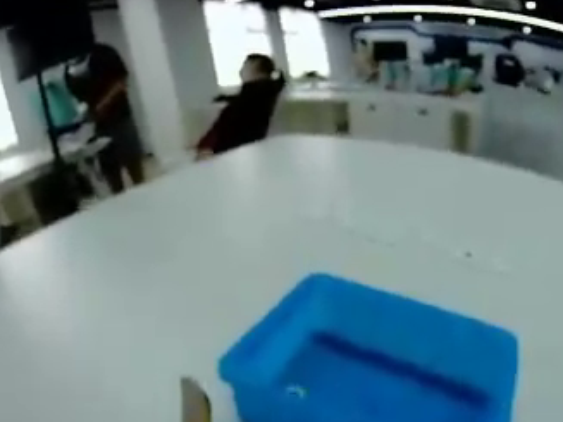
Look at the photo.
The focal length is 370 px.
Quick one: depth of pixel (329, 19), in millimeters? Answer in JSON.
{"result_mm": 5781}
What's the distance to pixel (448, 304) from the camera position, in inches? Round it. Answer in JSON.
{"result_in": 13}
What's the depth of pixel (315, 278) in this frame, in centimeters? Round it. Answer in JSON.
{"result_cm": 28}
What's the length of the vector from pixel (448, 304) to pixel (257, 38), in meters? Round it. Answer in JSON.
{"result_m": 5.61}
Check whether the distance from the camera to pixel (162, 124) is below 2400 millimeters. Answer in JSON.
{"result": false}
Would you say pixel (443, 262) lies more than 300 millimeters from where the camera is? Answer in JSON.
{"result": true}
